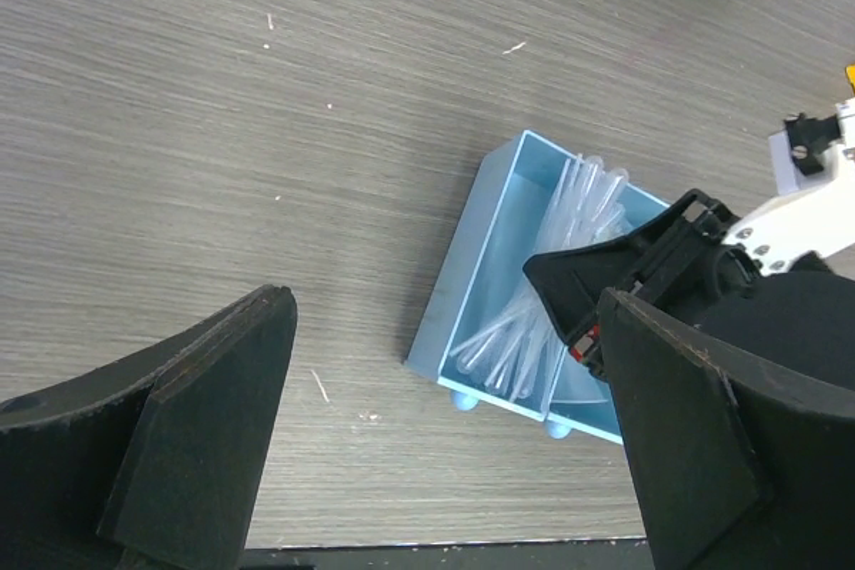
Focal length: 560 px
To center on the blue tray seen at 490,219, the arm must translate right.
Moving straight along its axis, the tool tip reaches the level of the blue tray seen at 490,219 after 0.150 m.
